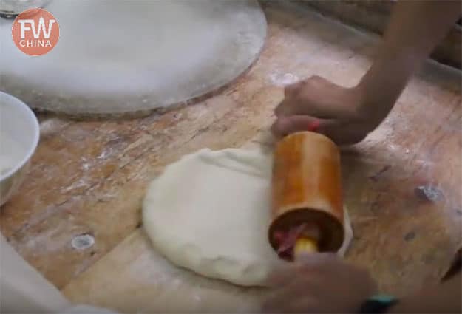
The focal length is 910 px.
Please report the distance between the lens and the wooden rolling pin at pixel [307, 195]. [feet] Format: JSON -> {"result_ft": 3.7}
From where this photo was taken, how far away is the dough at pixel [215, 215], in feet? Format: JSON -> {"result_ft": 4.0}
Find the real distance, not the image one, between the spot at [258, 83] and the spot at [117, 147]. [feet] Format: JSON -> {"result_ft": 0.9}
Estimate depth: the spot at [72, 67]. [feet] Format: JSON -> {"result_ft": 4.8}
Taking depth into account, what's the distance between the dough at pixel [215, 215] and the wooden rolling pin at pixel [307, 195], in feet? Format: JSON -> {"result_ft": 0.5}
